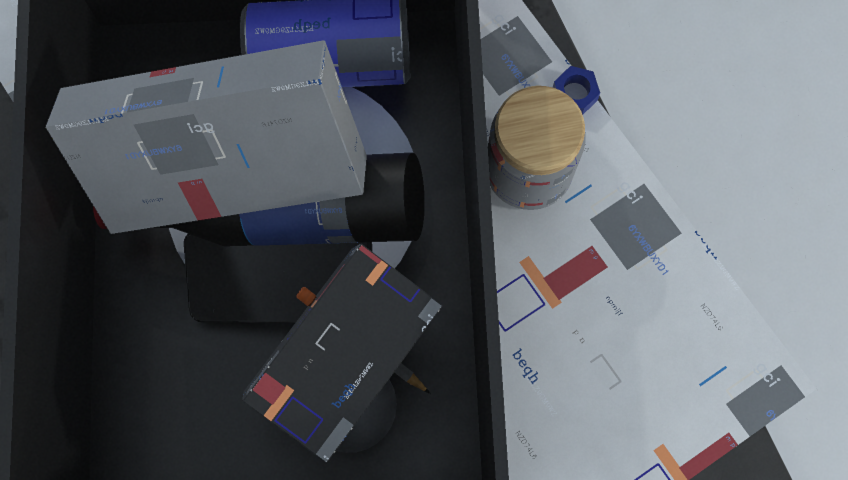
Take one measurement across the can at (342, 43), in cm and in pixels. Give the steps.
Actual size ~ 12.2 cm
Endpoints: (240, 43), (408, 43)
Size in pixels = 408 - 240 = 168 px
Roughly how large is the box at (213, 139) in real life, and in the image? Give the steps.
Actual size ~ 18.1 cm
Endpoints: (70, 166), (351, 115)
Size in pixels = sqrt((351 - 70)**2 + (166 - 115)**2) = 286 px
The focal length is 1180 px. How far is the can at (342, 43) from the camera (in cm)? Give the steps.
Depth = focal length * actual size / size in pixels = 1180 * 12.2 / 168 = 85.7 cm
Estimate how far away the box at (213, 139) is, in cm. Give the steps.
Depth = focal length * actual size / size in pixels = 1180 * 18.1 / 286 = 74.7 cm
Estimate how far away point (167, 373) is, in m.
0.873
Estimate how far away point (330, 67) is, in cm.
71.9
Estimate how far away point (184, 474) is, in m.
0.854
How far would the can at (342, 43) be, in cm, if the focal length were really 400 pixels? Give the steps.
Depth = focal length * actual size / size in pixels = 400 * 12.2 / 168 = 29.0 cm
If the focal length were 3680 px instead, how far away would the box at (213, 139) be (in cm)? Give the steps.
Depth = focal length * actual size / size in pixels = 3680 * 18.1 / 286 = 232.9 cm
